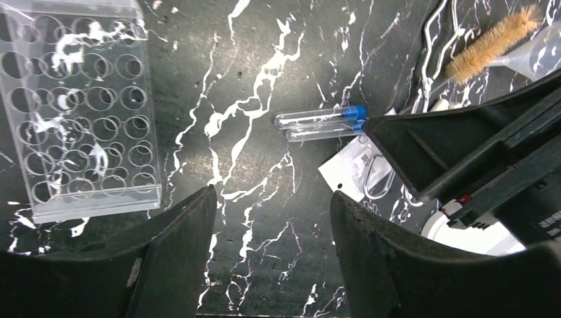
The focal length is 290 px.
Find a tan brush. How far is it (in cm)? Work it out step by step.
Position in the image: (497, 40)
Edge pixels: (485, 32), (502, 54)
Apparent span = sqrt((502 - 485)^2 + (54 - 32)^2) = 28 px
Actual span ≈ 2.7 cm
Distance from the camera = focal length * actual span / apparent span = 290 * 2.7 / 28 = 28.0 cm
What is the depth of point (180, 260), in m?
0.097
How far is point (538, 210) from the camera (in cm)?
14.9
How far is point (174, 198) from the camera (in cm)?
23.9
